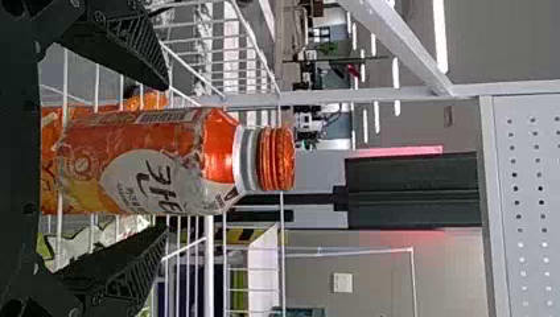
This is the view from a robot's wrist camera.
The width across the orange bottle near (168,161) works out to fifty-seven millimetres.
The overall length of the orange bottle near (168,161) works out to one hundred twenty-eight millimetres.
